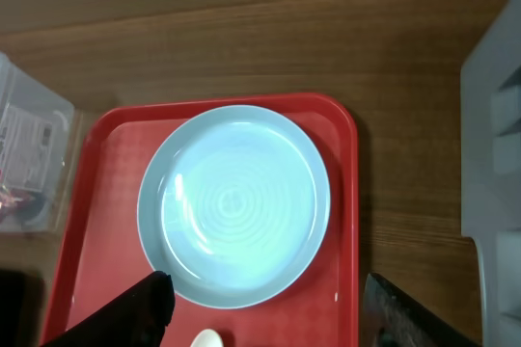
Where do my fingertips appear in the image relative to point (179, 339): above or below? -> Above
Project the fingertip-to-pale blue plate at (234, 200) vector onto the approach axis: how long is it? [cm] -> 19.0 cm
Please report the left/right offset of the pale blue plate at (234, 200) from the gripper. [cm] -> Left: 3.0 cm
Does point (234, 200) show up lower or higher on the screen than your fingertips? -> Higher
